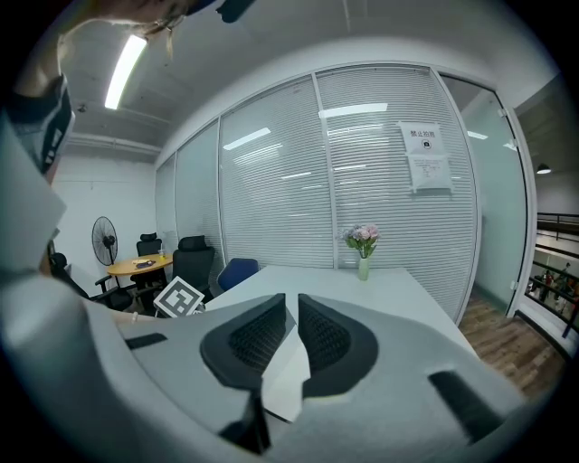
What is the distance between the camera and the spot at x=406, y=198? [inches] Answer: 28.0
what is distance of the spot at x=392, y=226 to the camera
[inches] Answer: 30.1
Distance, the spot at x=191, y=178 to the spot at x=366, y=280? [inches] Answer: 84.6
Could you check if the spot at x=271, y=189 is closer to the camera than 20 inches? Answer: no
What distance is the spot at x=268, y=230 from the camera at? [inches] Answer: 43.7
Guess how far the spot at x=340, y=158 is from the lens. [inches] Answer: 33.4
